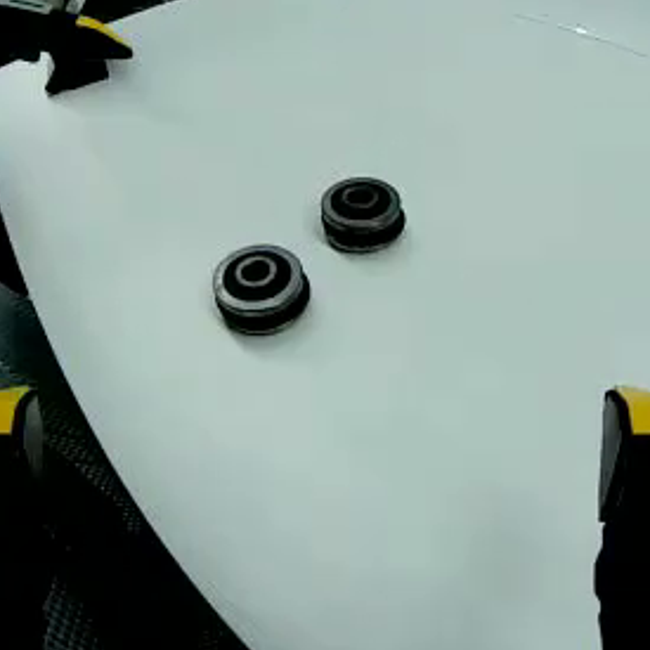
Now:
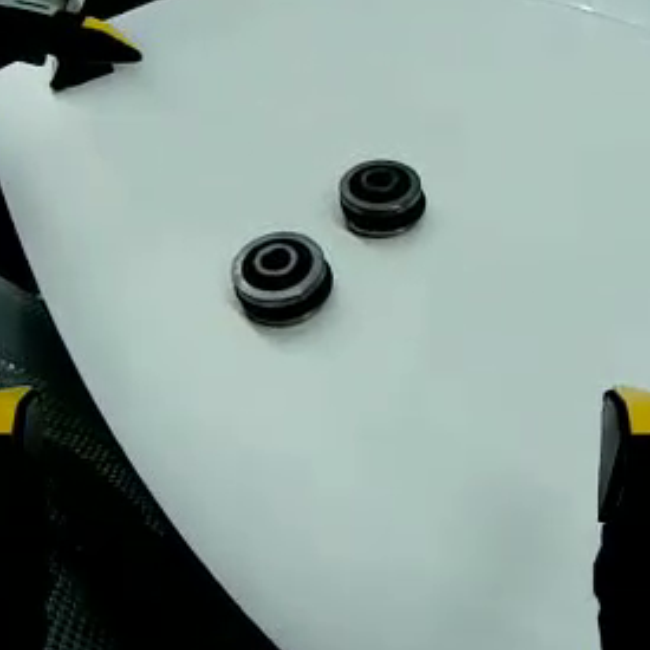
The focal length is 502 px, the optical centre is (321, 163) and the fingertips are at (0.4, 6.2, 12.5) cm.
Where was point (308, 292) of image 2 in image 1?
[287, 303]
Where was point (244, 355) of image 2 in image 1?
[225, 362]
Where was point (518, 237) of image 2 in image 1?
[498, 255]
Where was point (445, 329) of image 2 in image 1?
[421, 343]
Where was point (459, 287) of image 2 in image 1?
[437, 302]
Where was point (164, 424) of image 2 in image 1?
[145, 426]
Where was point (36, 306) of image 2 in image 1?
[24, 306]
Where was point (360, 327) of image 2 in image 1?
[341, 338]
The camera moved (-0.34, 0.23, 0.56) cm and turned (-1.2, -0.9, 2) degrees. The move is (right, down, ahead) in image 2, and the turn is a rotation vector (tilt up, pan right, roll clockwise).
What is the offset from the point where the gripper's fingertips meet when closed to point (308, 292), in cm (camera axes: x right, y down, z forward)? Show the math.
In image 1: (287, 303)
Lens distortion: small
Corrected for the turn = (287, 303) rotated by (1.2, 0.9, -2) degrees = (300, 293)
Disparity in x = 300 - 308 = -8 px, too small to triangulate
Depth: about 20.1 cm
Right of the camera = (x - centre x) * depth / focal length = (308 - 321) * 20.1 / 502 = -0.5 cm
Down from the camera = (y - centre y) * depth / focal length = (292 - 163) * 20.1 / 502 = 5.2 cm
Offset = (right, down, depth) - fingertips = (-0.5, 5.2, 20.1) - (0.4, 6.2, 12.5) = (-0.9, -1.0, 7.6) cm
Between the fingers? no
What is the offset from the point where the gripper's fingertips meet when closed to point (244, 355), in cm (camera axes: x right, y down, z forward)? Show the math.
In image 1: (225, 362)
Lens distortion: too large to triangulate
Depth: about 19.6 cm
Right of the camera: about -3.2 cm
Down from the camera: about 8.0 cm
Offset = (right, down, depth) - fingertips = (-3.2, 8.0, 19.6) - (0.4, 6.2, 12.5) = (-3.6, 1.8, 7.1) cm
Between the fingers? no
